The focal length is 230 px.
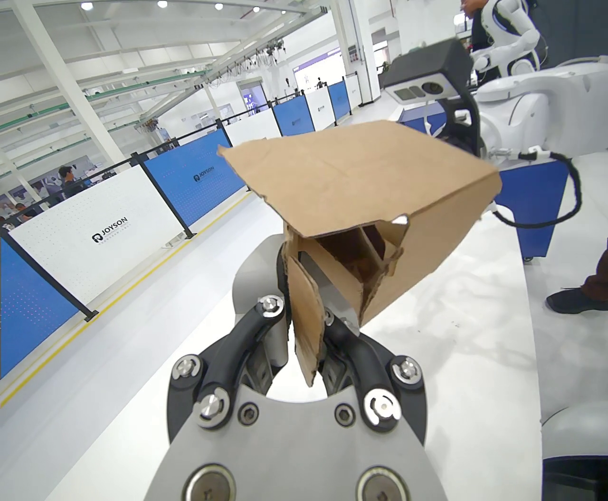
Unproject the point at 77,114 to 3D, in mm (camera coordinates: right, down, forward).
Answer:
(-2204, -1425, 2108)

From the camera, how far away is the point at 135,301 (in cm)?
211.0

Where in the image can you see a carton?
[361,180]

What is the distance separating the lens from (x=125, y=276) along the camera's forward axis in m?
2.492

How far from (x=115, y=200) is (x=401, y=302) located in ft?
9.315

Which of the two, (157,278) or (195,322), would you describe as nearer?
(195,322)

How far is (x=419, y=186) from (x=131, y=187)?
3.003 meters

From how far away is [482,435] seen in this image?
228 mm

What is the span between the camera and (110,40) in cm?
371.8

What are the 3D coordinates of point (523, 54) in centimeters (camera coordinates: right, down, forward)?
(153.2, -134.7, 130.8)

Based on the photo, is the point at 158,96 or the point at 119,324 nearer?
the point at 119,324

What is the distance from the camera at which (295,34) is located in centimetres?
547.4

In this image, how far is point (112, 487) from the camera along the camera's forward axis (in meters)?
0.300

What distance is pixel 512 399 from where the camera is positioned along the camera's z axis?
242 millimetres

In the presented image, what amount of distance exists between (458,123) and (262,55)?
7333mm

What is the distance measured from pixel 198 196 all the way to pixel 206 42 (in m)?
4.738

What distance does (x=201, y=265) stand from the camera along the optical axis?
7.370 feet

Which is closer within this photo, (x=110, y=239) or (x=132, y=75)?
(x=110, y=239)
